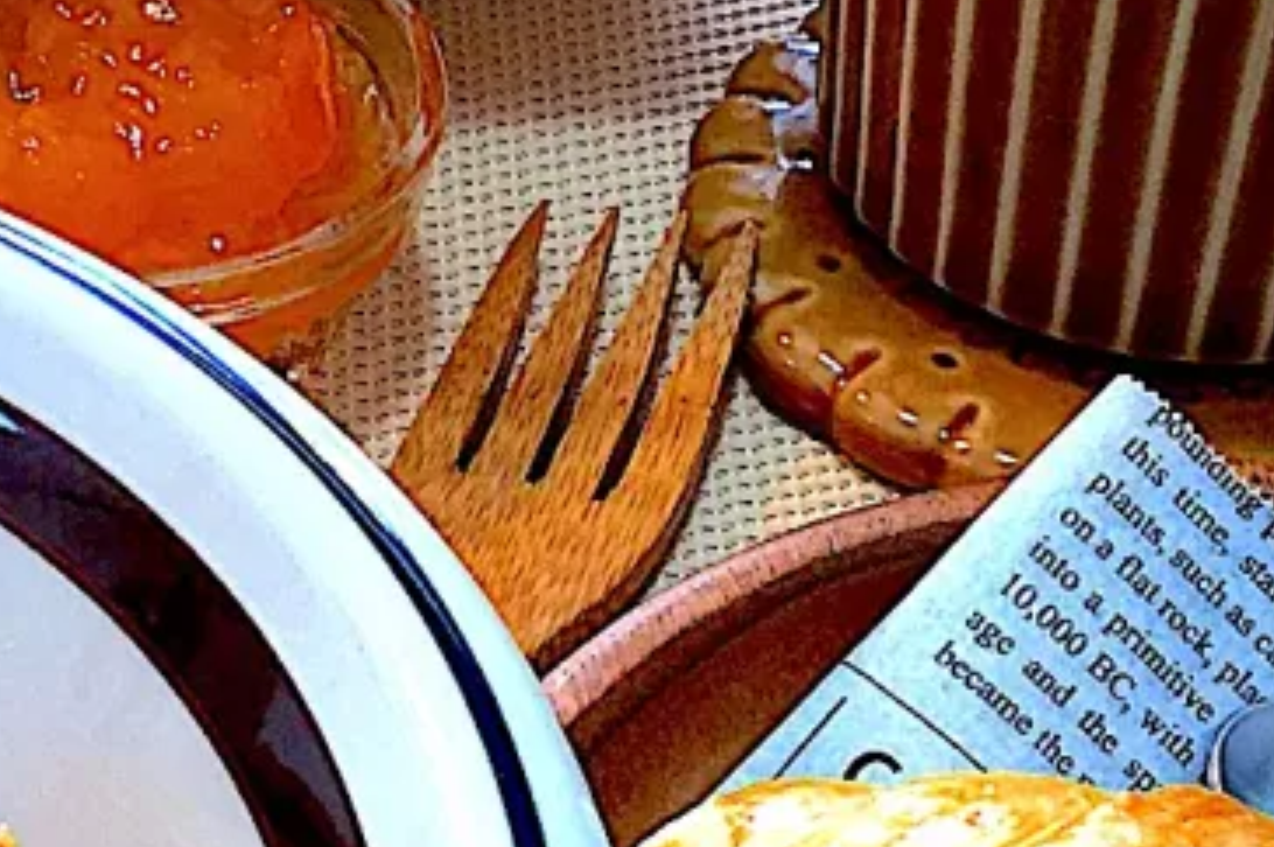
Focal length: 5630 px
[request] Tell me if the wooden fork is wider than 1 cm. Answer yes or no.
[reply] Yes.
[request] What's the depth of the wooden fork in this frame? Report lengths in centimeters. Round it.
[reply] 60 cm.
